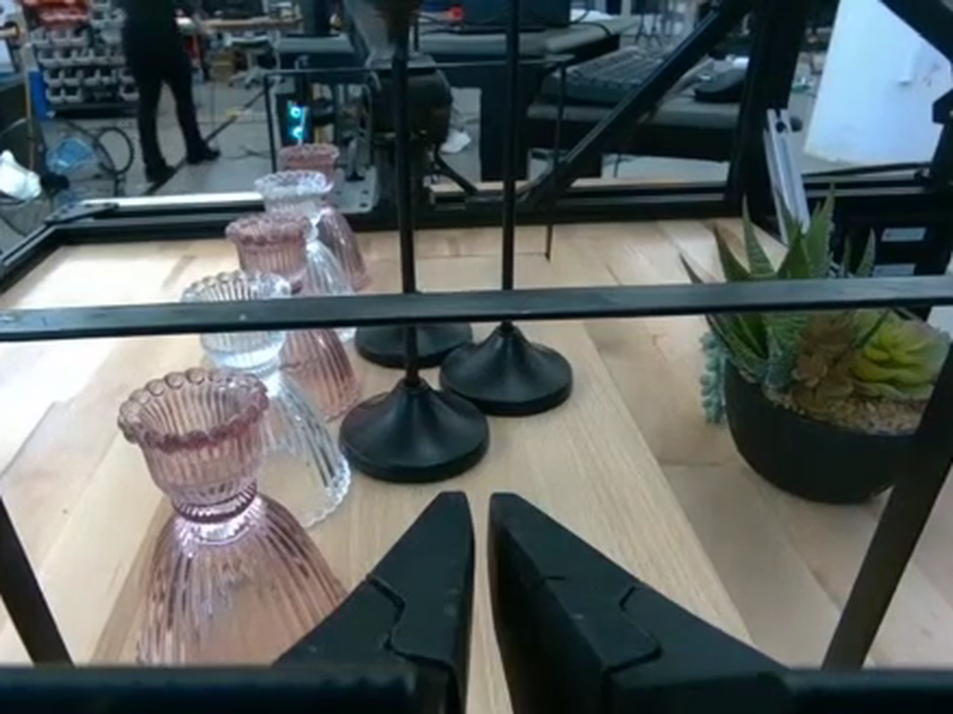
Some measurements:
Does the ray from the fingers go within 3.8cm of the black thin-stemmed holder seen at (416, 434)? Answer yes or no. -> no
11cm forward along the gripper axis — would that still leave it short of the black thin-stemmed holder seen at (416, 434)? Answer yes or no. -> yes
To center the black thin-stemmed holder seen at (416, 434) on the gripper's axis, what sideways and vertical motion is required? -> left by 1.0cm and down by 9.0cm
